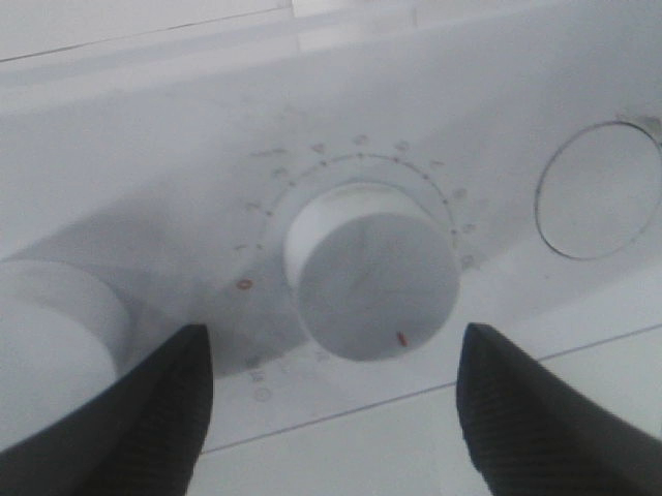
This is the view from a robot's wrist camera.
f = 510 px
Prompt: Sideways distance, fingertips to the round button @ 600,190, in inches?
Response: 2.7 in right

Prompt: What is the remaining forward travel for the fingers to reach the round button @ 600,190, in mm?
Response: 22 mm

